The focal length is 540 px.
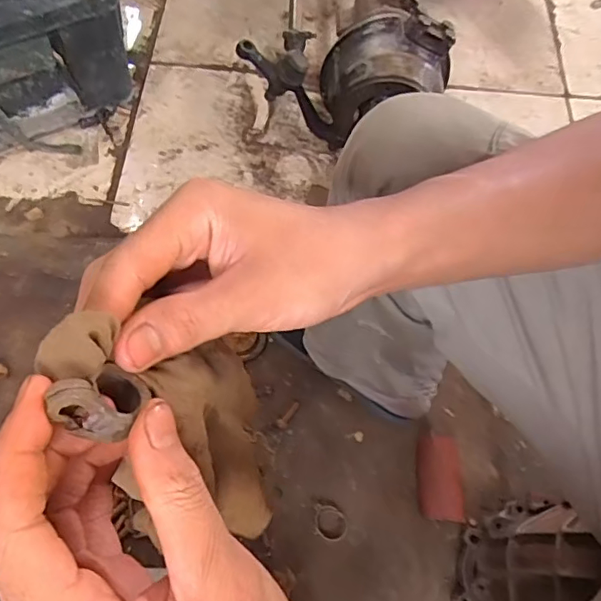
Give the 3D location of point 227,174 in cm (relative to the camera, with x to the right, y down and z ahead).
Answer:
(-13.1, -22.2, 94.6)

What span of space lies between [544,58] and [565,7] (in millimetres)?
172

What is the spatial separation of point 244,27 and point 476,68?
0.470m

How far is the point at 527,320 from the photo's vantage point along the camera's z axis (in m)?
0.384

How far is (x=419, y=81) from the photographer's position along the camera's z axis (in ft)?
2.636

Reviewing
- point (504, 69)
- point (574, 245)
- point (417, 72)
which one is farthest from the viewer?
point (504, 69)

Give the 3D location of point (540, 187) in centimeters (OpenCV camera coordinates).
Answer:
(11.7, -5.6, 28.4)

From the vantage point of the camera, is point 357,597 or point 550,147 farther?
point 357,597

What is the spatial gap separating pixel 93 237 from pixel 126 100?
307 mm

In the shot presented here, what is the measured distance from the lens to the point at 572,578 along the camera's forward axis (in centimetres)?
52.6

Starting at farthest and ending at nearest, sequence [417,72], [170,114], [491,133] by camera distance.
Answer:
[170,114] > [417,72] > [491,133]

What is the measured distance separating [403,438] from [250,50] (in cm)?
62.6

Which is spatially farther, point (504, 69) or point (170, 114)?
point (504, 69)

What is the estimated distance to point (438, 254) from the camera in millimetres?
255

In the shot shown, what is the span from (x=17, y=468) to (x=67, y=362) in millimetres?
32

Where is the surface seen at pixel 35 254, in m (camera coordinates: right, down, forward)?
(-0.406, -0.071, 0.790)

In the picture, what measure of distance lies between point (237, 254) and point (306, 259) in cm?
2.6

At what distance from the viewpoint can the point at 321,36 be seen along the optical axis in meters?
1.133

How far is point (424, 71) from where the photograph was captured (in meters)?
0.807

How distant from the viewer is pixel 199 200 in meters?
0.199

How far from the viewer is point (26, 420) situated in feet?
0.474

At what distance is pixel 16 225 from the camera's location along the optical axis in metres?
0.839

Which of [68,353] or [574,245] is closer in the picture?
[68,353]
